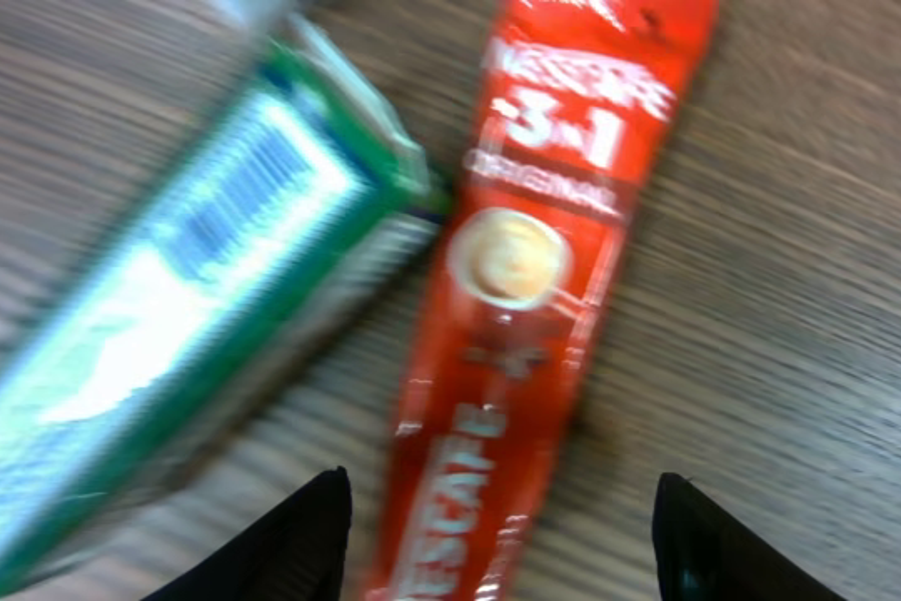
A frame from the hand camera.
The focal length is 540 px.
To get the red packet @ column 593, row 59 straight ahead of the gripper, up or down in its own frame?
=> up
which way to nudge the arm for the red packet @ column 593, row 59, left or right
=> right
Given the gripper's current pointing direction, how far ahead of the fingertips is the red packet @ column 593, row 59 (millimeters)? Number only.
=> 24
